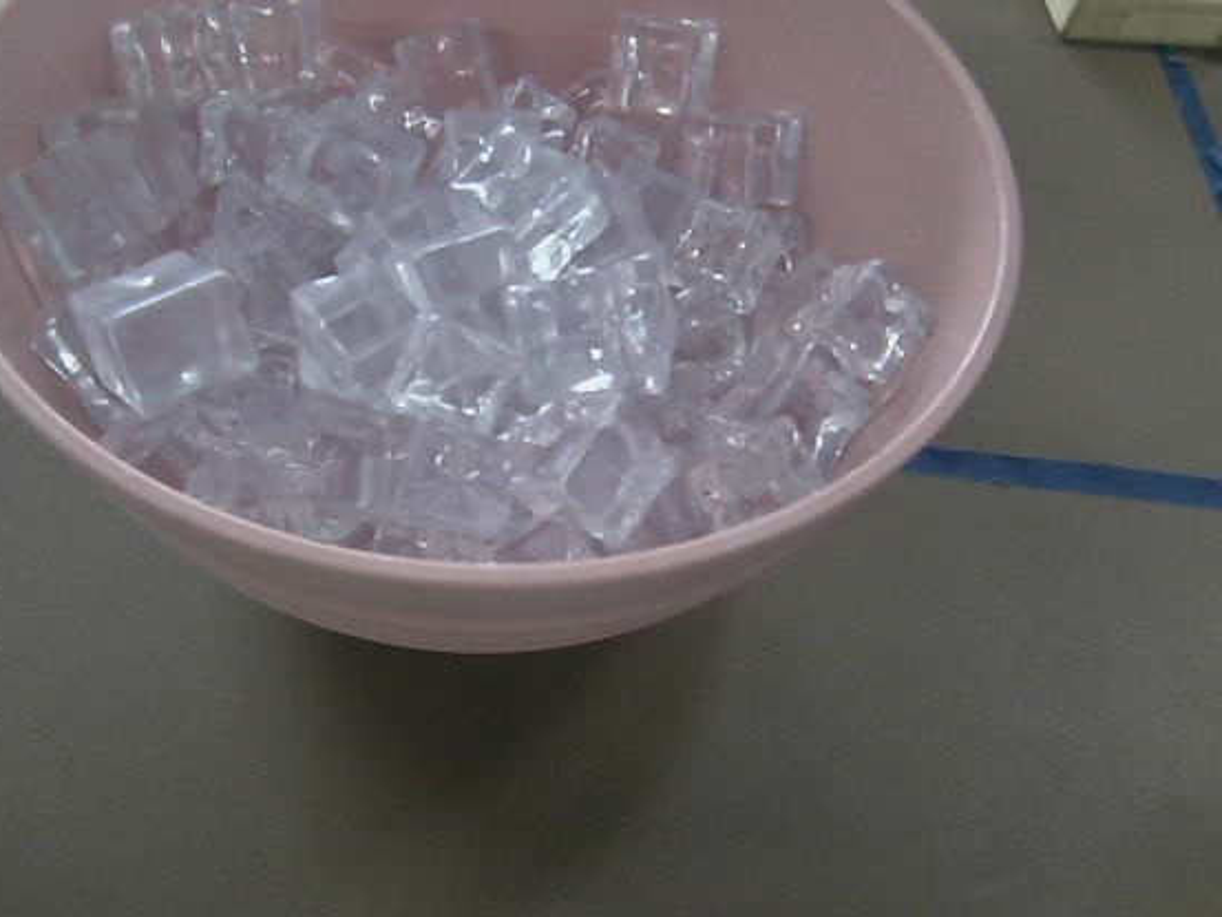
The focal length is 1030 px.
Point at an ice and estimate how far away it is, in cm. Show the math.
Pixel: (664, 54)
Opposite edges: (613, 57), (711, 72)
Apparent size = sqrt((711 - 613)^2 + (72 - 57)^2) = 99 px
Actual size ≈ 2.5 cm
Depth = focal length * actual size / apparent size = 1030 * 2.5 / 99 = 26.0 cm
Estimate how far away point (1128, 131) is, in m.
0.359
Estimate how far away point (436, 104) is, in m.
0.252
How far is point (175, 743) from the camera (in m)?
0.225
